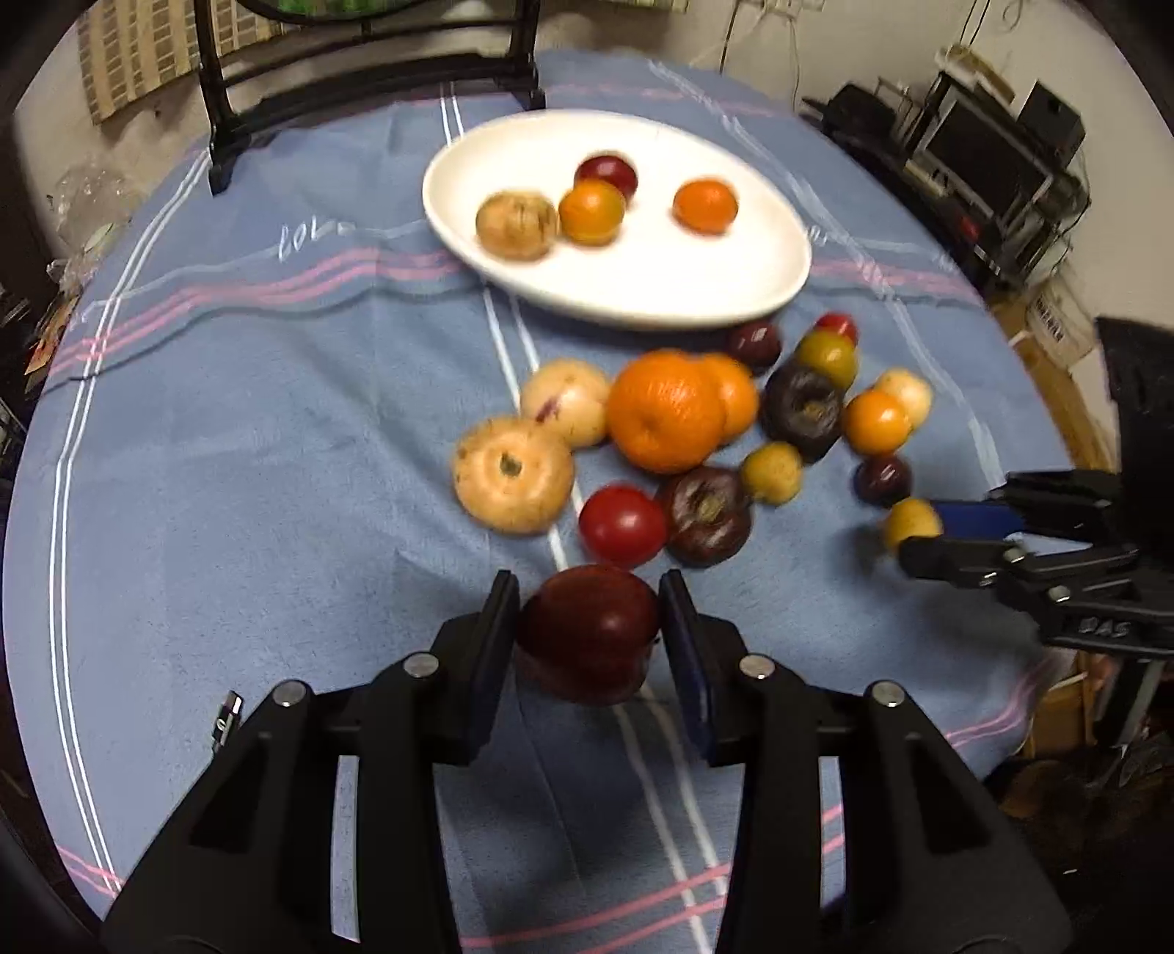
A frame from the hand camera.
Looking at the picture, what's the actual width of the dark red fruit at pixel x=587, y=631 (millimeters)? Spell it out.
thirty-five millimetres

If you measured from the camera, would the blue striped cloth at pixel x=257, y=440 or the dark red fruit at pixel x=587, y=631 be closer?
the dark red fruit

